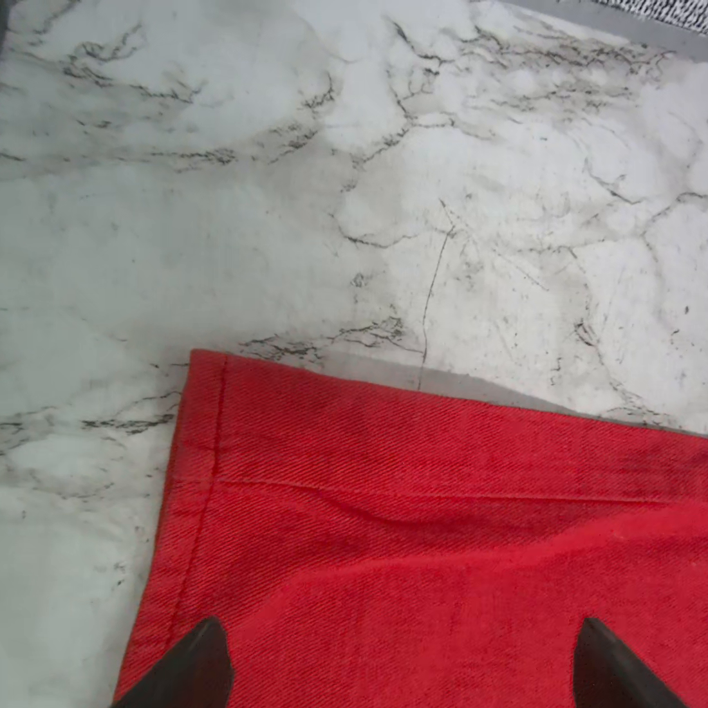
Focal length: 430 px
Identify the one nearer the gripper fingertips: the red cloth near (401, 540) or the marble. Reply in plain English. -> Should be the red cloth.
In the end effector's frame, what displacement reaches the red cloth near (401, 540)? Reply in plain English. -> It's 0.4 cm to the right, 3.7 cm down and 6.6 cm forward in the gripper's frame.
